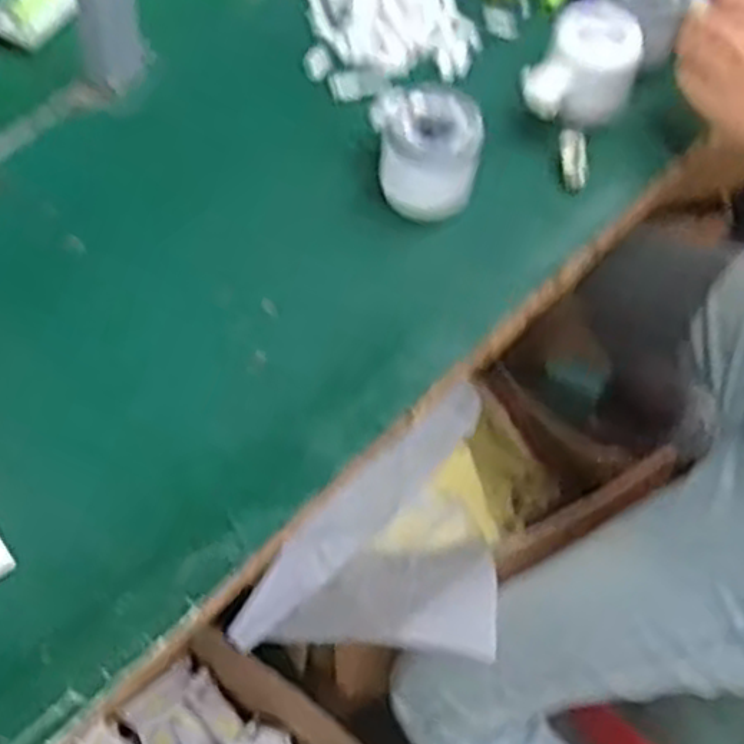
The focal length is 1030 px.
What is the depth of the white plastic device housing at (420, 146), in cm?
65.6
